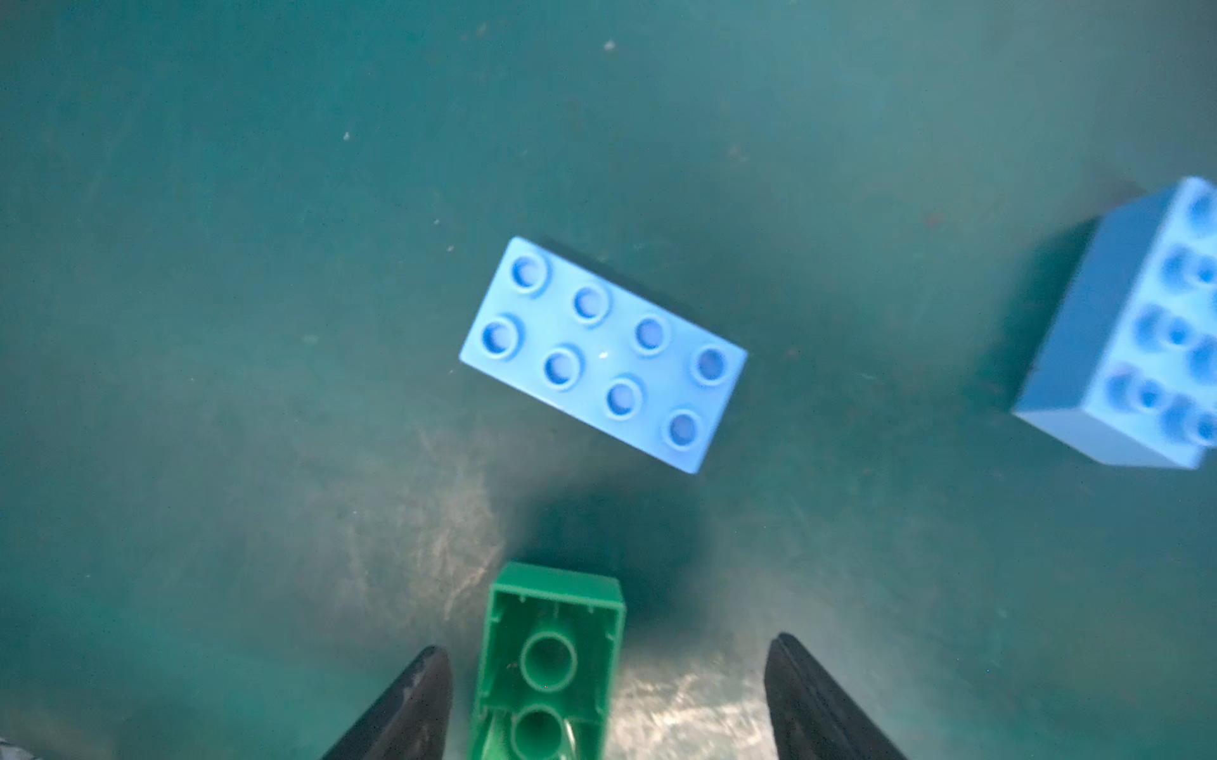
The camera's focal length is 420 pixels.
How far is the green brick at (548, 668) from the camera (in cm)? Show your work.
Physical size ≈ 3.2 cm
Edge pixels: (480, 659), (614, 677)
Size in the image = √((614 - 480)² + (677 - 659)²) = 135 px
Distance = focal length · physical size / size in the image = 420 · 3.2 / 135 = 10.0 cm
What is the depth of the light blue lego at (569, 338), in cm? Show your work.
Physical size ≈ 6.4 cm
Edge pixels: (485, 296), (722, 414)
Size in the image = √((722 - 485)² + (414 - 296)²) = 265 px
Distance = focal length · physical size / size in the image = 420 · 6.4 / 265 = 10.1 cm
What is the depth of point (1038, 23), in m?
0.128
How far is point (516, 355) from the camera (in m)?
0.104
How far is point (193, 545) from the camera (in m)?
0.120
